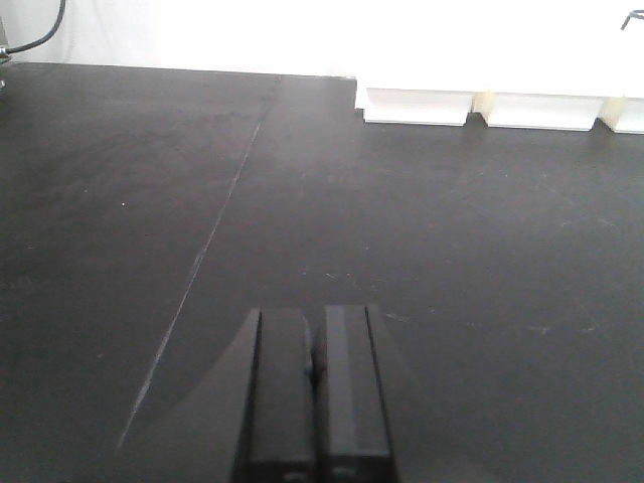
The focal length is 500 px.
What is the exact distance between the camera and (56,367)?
298mm

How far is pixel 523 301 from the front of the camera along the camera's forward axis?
0.357 metres

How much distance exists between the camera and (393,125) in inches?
25.03

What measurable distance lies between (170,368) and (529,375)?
0.215 m

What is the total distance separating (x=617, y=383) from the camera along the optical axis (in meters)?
0.299

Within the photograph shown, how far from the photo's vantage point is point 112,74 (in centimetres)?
78.8

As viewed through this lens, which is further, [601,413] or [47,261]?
[47,261]

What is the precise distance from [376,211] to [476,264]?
4.08 inches

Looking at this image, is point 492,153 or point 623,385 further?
point 492,153

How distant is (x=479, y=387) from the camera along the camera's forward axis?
293 mm

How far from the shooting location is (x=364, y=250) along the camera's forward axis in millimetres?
405

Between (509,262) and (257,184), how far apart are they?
0.244m

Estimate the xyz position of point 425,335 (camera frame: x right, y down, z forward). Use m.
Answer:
(0.073, 0.075, 0.326)

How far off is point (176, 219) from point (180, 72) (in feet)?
1.482

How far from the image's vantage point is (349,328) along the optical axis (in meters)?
0.100

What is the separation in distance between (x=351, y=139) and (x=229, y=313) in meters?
0.319

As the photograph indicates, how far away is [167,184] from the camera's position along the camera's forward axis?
494mm

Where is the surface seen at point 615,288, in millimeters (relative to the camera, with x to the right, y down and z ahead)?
(226, 51, 375)

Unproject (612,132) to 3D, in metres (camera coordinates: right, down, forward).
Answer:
(0.376, -0.111, 0.631)

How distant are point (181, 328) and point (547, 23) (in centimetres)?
70.8

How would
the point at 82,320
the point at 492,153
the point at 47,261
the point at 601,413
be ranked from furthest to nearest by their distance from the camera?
1. the point at 492,153
2. the point at 47,261
3. the point at 82,320
4. the point at 601,413

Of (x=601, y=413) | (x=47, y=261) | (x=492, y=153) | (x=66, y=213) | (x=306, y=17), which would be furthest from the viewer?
(x=306, y=17)

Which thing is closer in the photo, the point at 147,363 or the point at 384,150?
the point at 147,363
